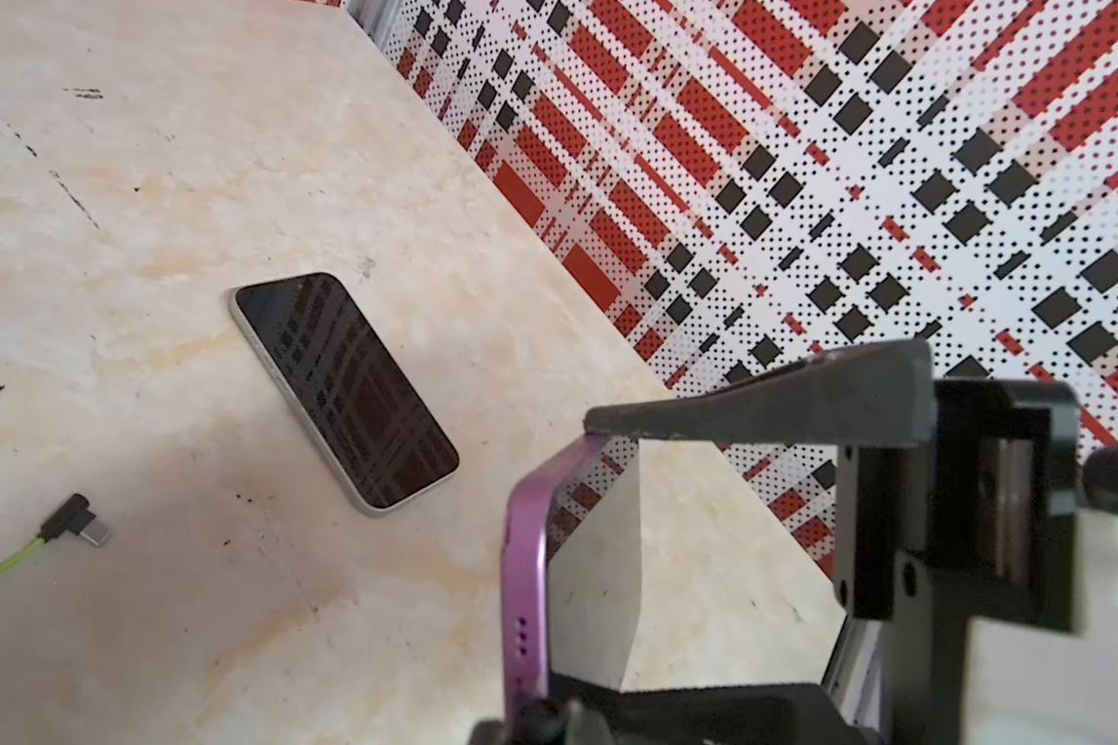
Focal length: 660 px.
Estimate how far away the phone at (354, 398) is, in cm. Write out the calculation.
Physical size ≈ 14.9 cm
Edges: (277, 281), (417, 494)
Size in pixels = √((417 - 277)² + (494 - 281)²) = 255 px
Distance = focal length · physical size / size in pixels = 660 · 14.9 / 255 = 38.6 cm
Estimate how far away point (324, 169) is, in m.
0.50
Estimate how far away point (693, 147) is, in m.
0.57
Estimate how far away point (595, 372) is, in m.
0.53
